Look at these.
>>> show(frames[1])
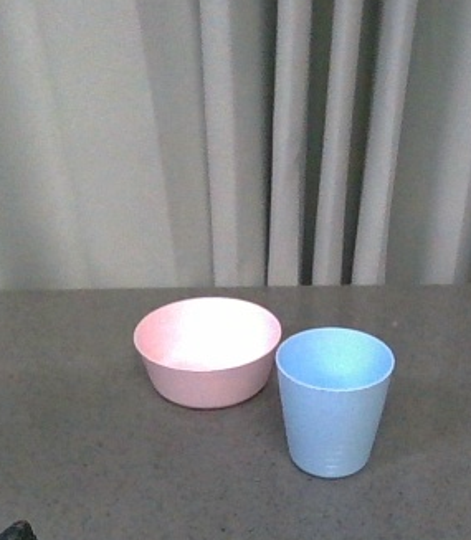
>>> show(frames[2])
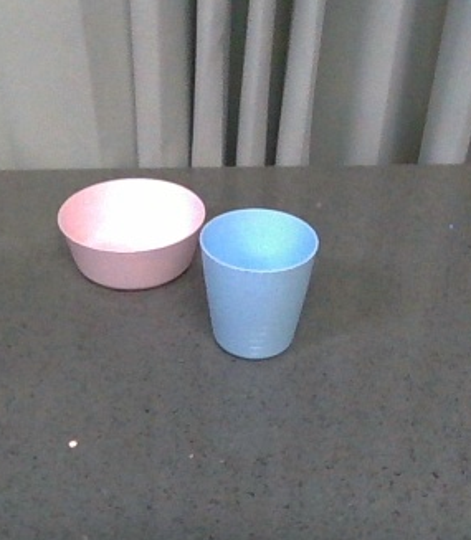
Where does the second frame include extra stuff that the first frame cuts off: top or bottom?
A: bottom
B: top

A: bottom

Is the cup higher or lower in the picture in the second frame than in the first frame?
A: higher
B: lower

A: higher

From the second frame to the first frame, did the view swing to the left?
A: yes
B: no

A: yes

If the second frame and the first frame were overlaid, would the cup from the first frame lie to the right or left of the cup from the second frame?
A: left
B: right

B: right

